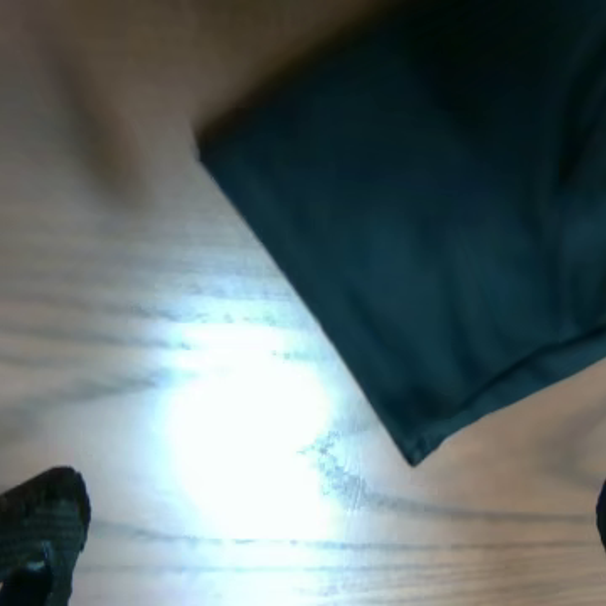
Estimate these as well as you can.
<question>What's the lateral misalignment of the black garment at (505, 179) relative to the jaws?</question>
<answer>right 0.048 metres</answer>
<question>wrist cam says up or down from the gripper axis for the black garment at (505, 179)?</question>
<answer>up</answer>
